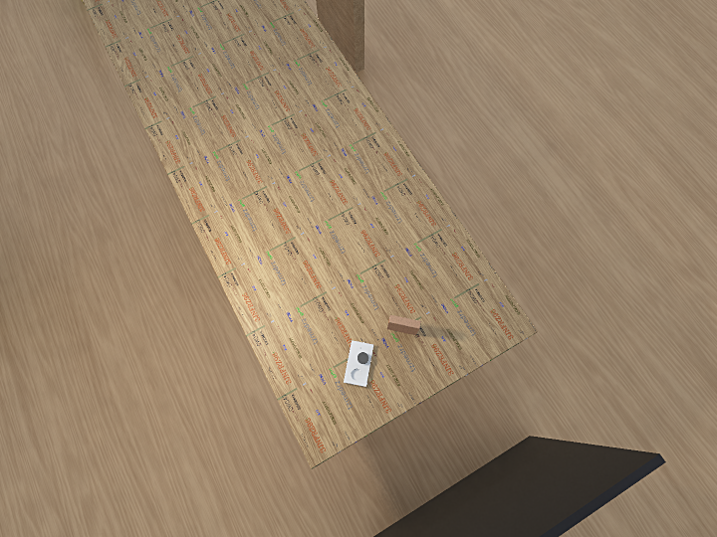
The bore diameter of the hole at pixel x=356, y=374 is 30 millimeters.
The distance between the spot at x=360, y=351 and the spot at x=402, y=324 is 146 millimeters.
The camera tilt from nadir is 18 deg.
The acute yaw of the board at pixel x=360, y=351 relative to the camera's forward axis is 13 deg.
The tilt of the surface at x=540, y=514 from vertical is 0 deg.
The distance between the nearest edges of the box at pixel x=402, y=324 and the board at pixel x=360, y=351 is 57 millimeters.
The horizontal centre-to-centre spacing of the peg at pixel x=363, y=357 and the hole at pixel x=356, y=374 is 45 millimeters.
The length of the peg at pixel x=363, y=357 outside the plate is 11 millimeters.
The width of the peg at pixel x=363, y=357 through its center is 30 millimeters.
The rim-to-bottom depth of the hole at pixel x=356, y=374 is 10 millimeters.
